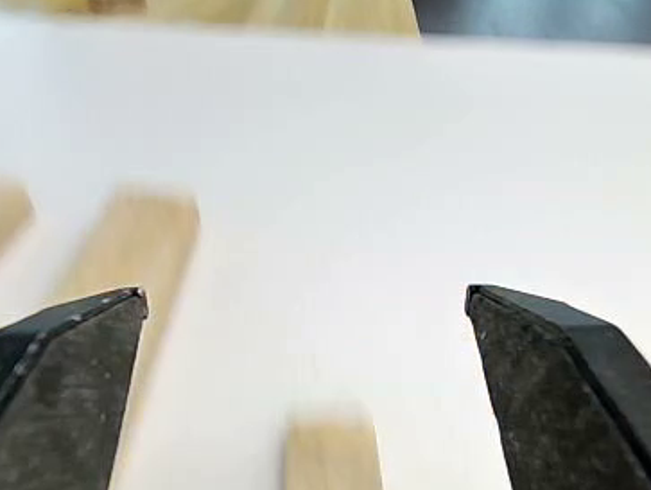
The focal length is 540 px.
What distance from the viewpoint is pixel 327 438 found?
171 mm

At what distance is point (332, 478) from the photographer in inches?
6.27

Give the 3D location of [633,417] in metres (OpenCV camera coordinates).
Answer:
(0.032, 0.018, 0.058)

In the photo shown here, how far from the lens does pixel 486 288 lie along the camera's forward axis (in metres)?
0.096

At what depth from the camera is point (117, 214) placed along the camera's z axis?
0.860 feet

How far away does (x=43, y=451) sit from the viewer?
0.063m

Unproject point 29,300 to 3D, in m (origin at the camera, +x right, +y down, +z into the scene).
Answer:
(-0.126, 0.024, 0.225)

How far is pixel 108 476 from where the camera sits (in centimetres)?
8.3

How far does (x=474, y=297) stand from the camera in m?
0.099

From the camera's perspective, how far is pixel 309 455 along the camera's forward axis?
165mm

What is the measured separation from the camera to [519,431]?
0.080m
